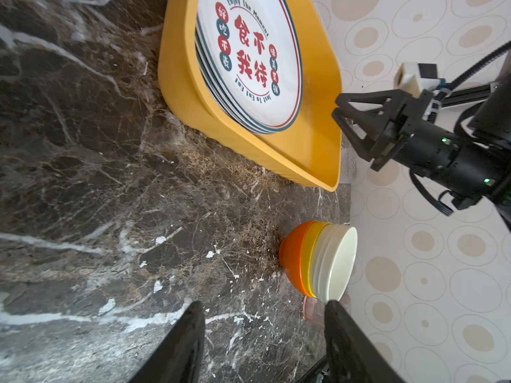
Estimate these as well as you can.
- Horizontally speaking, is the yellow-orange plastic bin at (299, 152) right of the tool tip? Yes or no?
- Yes.
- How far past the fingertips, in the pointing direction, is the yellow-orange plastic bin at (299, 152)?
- Close to 35.8 cm.
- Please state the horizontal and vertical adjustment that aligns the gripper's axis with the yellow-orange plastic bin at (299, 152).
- The gripper should go 7.8 cm right and 4.3 cm down.
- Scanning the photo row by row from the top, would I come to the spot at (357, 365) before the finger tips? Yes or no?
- No.
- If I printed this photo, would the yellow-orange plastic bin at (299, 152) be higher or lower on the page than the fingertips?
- In the photo, the yellow-orange plastic bin at (299, 152) appears higher than the fingertips.
